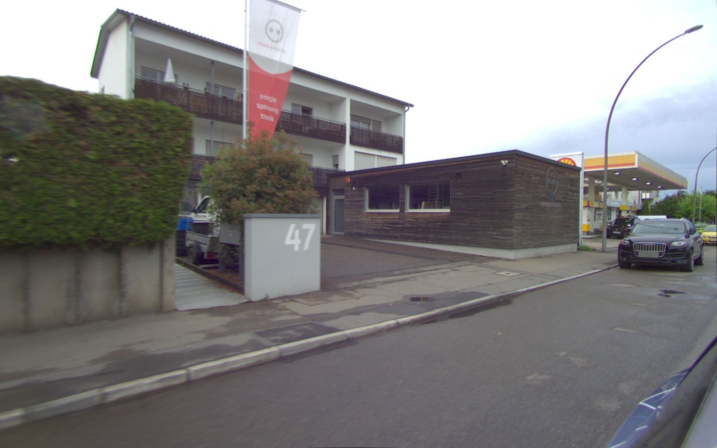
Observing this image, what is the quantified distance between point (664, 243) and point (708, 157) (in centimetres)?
3942

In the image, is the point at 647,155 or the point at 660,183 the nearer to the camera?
the point at 647,155

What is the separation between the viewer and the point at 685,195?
7165 cm

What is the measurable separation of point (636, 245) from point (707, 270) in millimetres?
1886

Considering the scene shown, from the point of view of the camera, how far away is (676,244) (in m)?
11.7

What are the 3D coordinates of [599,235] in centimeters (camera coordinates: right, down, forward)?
(1971, 123, 2976)

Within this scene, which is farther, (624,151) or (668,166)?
(668,166)

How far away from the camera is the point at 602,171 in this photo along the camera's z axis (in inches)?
1159

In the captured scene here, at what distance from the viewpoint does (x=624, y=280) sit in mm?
9409

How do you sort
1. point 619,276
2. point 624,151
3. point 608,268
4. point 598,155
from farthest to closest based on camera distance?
point 598,155 > point 624,151 > point 608,268 > point 619,276

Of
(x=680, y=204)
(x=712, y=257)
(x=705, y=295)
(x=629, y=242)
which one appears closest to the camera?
(x=705, y=295)

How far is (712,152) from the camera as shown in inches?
1537

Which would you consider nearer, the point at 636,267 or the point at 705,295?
the point at 705,295

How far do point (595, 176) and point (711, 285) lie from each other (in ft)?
87.6

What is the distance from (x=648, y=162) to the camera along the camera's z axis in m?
25.3

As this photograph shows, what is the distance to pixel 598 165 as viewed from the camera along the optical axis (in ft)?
87.3

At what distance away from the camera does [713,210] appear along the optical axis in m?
61.5

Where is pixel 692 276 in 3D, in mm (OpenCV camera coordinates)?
(9377, 1521, 10254)

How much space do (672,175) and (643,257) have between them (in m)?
26.6

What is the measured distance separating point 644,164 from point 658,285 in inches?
798

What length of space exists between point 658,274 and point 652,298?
15.2 feet

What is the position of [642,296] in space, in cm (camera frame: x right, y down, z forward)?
(589, 151, 756)

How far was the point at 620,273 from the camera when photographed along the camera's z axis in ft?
35.4
